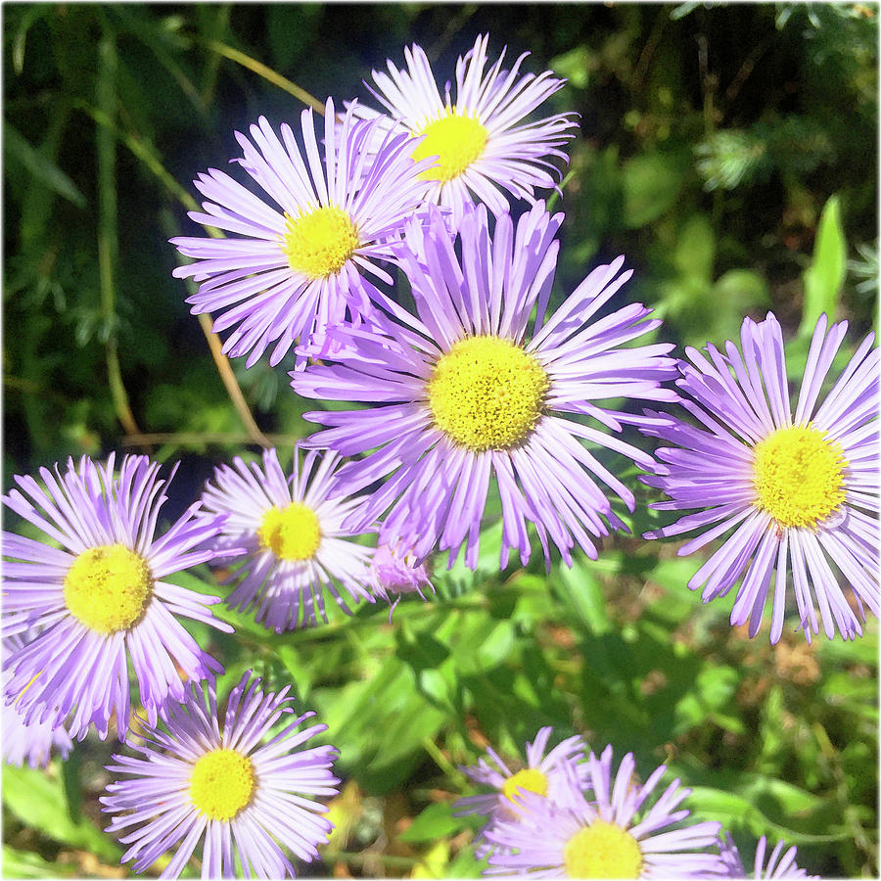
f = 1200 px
- How wide is the daisy-like flower at (x=488, y=394) where the fingers would close on it? A rough figure will do. Spell it out.
- Four centimetres
- From this vantage point, how far off is the green leaf at (x=825, y=268)? A rough figure will do. Spell it out.
- Twenty centimetres
- At what distance from the camera does the yellow pollen disc at (x=486, y=393) appear? A rough figure will do. Spell it out.
- Fourteen centimetres
- Please compare the daisy-like flower at (x=488, y=394) and the plant stem at (x=108, y=227) and say which is nearer to the camera.
- The daisy-like flower
